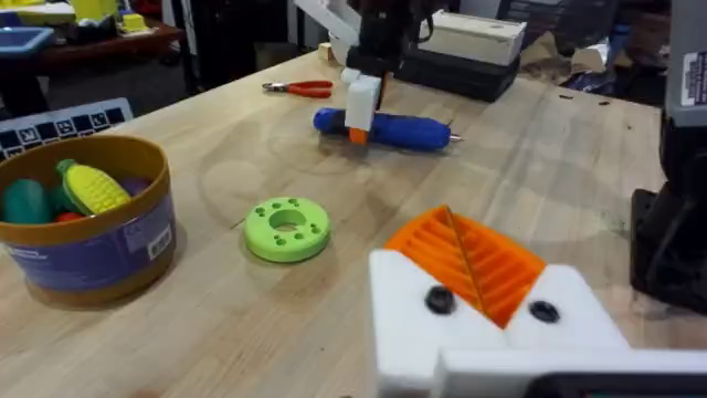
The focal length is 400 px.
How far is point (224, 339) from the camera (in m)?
0.324
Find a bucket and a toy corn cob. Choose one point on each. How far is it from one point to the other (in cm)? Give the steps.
Bucket: pixel (92, 259), depth: about 30.6 cm
Toy corn cob: pixel (96, 194), depth: about 32.8 cm
Gap in the image plane: about 5.1 cm
Depth gap = 32.8 - 30.6 = 2.2 cm
Total distance = sqrt(gap in the image plane^2 + depth gap^2) = sqrt(5.1^2 + 2.2^2) = 5.6 cm
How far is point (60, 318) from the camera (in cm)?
33.2
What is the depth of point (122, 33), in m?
1.385
